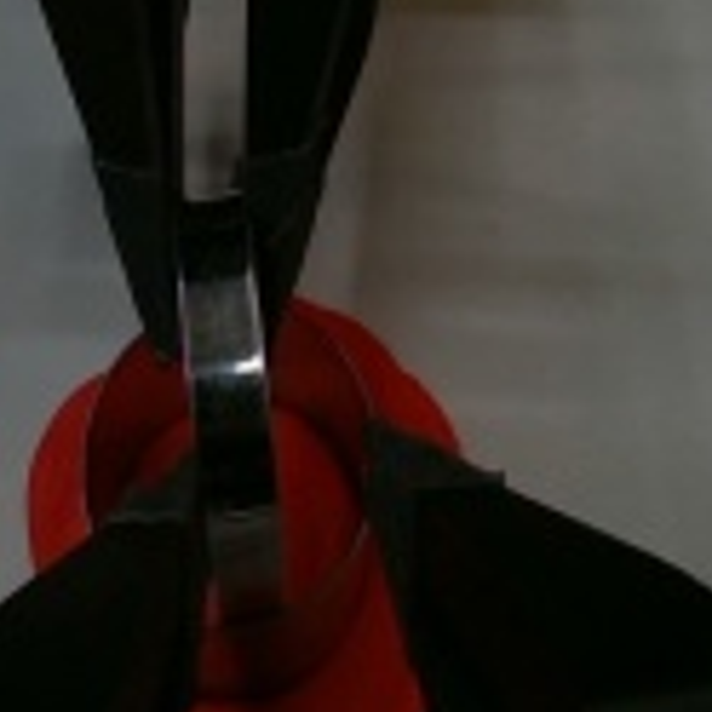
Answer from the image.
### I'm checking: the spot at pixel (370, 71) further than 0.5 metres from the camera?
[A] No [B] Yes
A

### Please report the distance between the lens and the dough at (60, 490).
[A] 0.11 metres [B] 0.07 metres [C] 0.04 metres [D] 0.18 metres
D

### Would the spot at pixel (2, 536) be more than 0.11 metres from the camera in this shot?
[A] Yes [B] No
A

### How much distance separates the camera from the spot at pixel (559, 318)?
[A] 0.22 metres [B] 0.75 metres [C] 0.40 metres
A

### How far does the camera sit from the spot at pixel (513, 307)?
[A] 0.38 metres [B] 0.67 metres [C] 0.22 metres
C

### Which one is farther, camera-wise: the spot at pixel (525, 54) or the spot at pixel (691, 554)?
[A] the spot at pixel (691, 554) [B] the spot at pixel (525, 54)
B

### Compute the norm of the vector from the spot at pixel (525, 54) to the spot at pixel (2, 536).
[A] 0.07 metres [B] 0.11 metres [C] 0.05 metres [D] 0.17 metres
D

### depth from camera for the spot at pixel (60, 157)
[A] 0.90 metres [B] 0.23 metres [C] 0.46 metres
B

